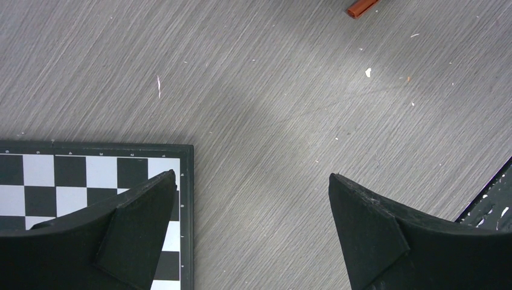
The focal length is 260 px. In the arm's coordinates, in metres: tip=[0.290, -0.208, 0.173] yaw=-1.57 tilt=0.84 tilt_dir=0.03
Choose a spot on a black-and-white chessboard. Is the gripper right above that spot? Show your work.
Black-and-white chessboard: pixel (59, 176)
Spot straight below the gripper: (258, 157)
Offset right in the picture ≈ -0.225 m
Offset up in the picture ≈ -0.021 m
Picture right, in the arm's axes = (cos(yaw), sin(yaw)) = (cos(-1.57), sin(-1.57)) = (0.001, -1.000)
Picture up, in the arm's axes = (-sin(yaw), cos(yaw)) = (1.000, 0.001)
Move = offset right × picture right + offset up × picture up = -0.225 × (0.001, -1.000) + (-0.021) × (1.000, 0.001) = (-0.021, 0.225) m
Target = tip + move = (0.290, -0.208) + (-0.021, 0.225) = (0.269, 0.017) m
Length of the move = √((-0.021)² + 0.225²) = 0.226 m
Lined up (within 0.02 m)? 0.226 ≥ 0.02, so no
